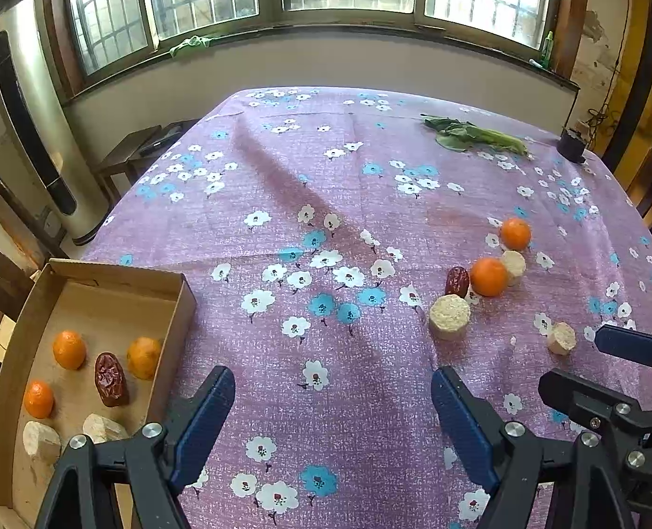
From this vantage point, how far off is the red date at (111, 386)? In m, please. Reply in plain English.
Measured from the camera, the red date at (111, 386) is 0.158 m away.

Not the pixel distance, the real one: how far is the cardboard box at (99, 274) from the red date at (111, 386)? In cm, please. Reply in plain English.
In the real scene, the cardboard box at (99, 274) and the red date at (111, 386) are separated by 11.8 cm, point to point.

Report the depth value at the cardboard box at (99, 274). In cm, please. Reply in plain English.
Relative to the camera, the cardboard box at (99, 274) sits at a depth of 21.9 cm.

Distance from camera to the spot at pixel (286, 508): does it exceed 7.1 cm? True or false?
true

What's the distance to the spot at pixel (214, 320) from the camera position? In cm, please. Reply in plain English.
The distance from the camera to the spot at pixel (214, 320) is 22.3 cm.

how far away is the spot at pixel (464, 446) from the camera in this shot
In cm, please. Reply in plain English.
The spot at pixel (464, 446) lies at roughly 7.2 cm from the camera.

